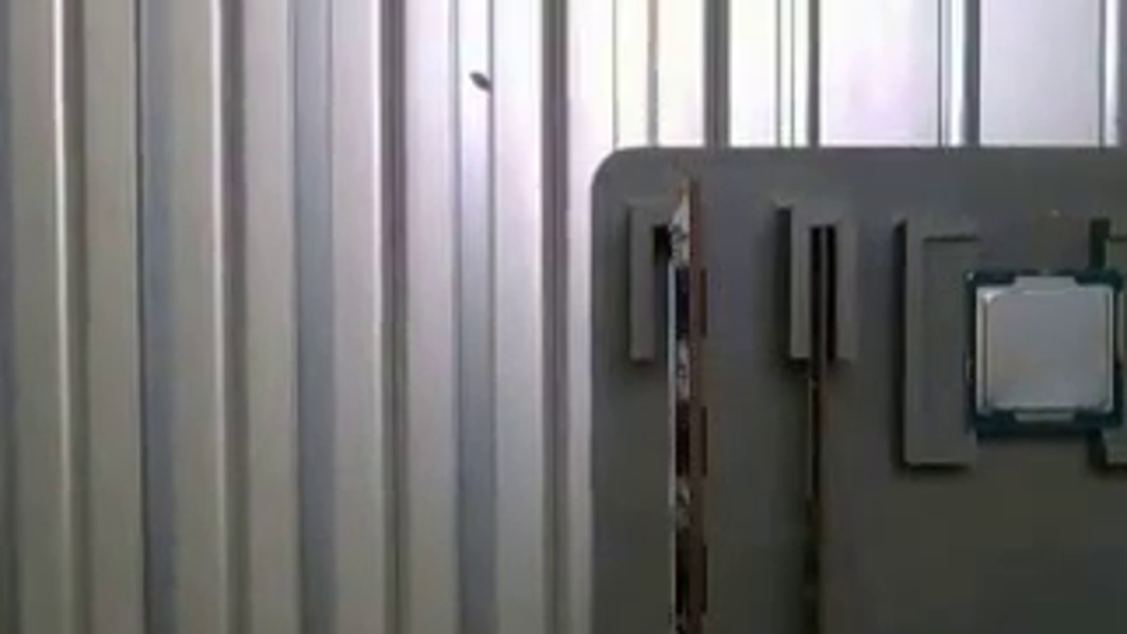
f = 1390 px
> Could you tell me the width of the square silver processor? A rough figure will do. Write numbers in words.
three centimetres
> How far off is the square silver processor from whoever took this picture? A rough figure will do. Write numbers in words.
thirty-two centimetres
